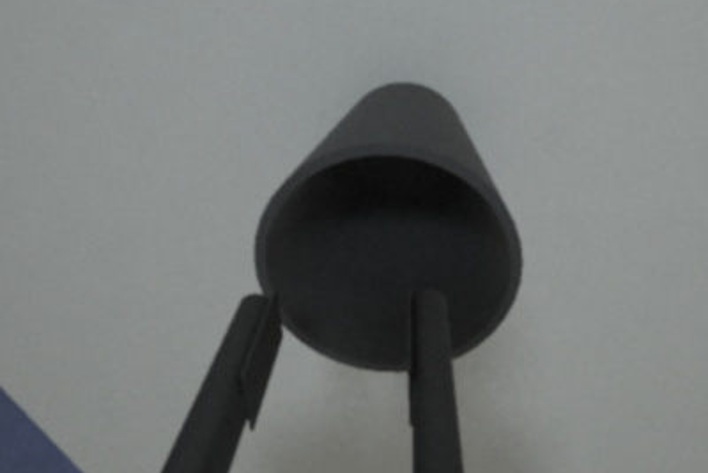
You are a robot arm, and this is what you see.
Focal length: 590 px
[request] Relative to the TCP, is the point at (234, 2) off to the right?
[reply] No.
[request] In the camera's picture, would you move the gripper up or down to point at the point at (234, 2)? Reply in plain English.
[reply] Up, as the camera sees it.
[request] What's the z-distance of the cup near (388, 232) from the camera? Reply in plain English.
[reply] Looks like 8.8 inches.
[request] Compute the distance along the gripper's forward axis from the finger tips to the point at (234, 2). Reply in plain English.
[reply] Estimated 5.1 inches.
